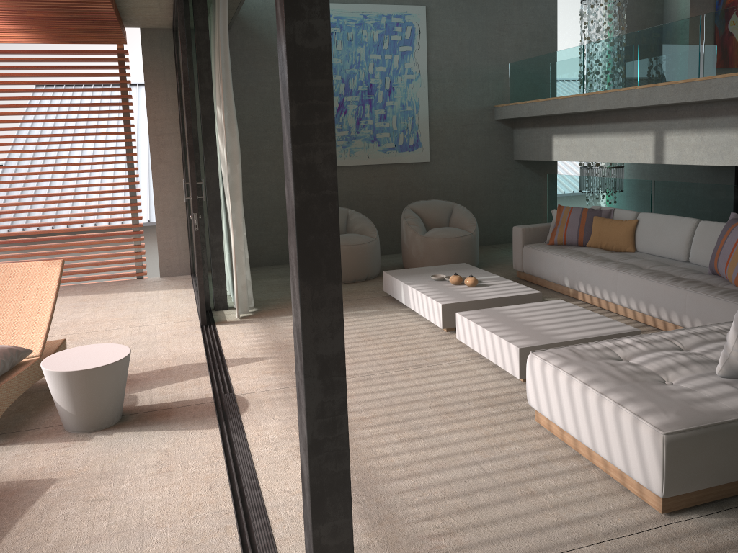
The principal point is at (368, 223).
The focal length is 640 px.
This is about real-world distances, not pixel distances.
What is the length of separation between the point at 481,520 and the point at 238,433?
1.44 m

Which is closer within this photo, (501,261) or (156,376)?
(156,376)

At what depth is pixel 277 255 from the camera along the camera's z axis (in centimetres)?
820

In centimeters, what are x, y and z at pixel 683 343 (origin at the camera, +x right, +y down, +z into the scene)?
(169, 65, 342)

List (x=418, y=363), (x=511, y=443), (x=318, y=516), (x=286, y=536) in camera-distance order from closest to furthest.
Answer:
(x=318, y=516) < (x=286, y=536) < (x=511, y=443) < (x=418, y=363)

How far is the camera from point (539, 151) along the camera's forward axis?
8425mm

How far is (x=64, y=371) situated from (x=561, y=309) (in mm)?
3320

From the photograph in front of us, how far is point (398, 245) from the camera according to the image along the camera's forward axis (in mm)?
8688

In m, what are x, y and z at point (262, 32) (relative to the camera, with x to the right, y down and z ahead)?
(-1.31, -2.34, 7.83)

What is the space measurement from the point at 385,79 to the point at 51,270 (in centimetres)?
514

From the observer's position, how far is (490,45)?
877 centimetres

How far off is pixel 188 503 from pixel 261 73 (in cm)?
597

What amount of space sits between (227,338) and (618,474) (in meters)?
3.25

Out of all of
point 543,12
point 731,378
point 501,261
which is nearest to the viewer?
point 731,378

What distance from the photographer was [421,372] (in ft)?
13.9

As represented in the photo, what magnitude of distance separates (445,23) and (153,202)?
5781 millimetres

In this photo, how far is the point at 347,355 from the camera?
4.63 m

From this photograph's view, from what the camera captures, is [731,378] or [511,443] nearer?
[731,378]

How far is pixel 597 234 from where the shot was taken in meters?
6.26

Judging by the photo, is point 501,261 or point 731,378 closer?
point 731,378

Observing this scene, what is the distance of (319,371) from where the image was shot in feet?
5.79

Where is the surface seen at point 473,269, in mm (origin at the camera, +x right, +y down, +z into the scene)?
(1022, 457, 6249)

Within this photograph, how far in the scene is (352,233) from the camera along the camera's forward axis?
7266mm
